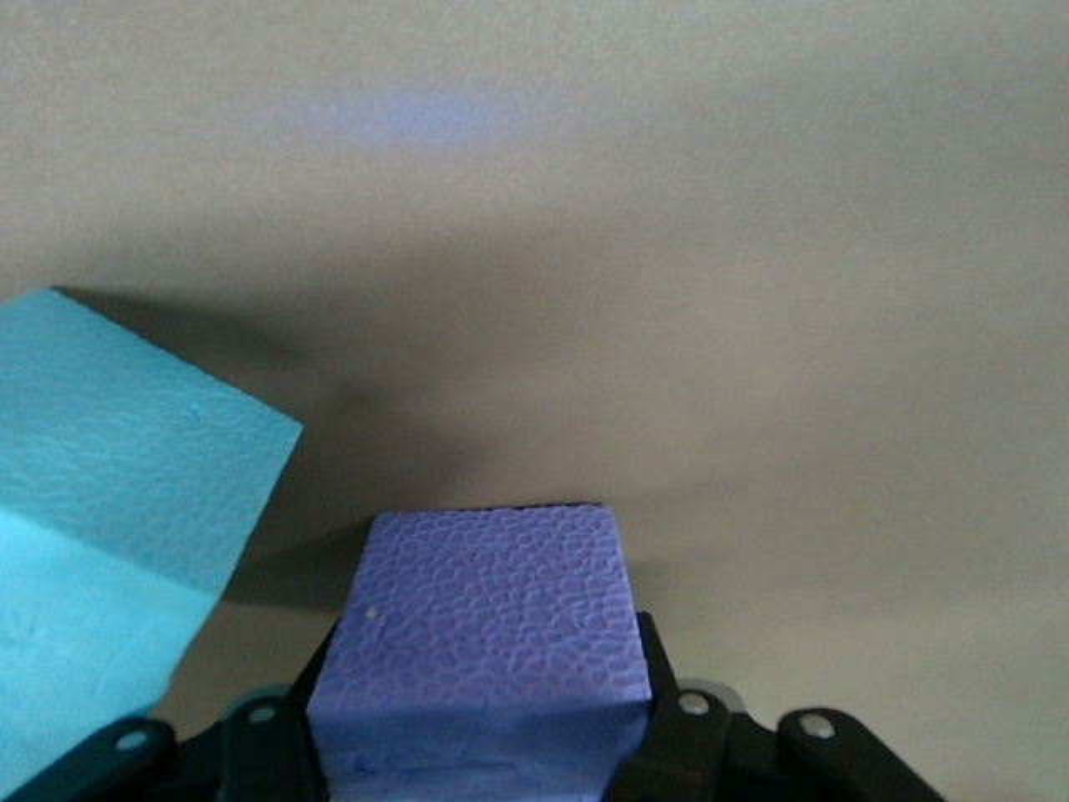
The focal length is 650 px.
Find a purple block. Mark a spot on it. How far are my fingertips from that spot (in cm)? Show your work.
Where the fingertips would meet: at (495, 639), depth ~ 16.4 cm
Purple block: at (485, 675), depth ~ 11.0 cm
Forward = object depth - fingertip depth = 11.0 - 16.4 = -5.4 cm
Right of the fingertips ~ 0.2 cm
Down from the fingertips ~ -1.3 cm
Straight-line distance = sqrt(forward**2 + right**2 + down**2) = sqrt((-5.4)**2 + 0.2**2 + (-1.3)**2) = 5.6 cm
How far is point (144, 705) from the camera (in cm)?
10.5
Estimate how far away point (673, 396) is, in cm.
15.0
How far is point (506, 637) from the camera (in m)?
0.118
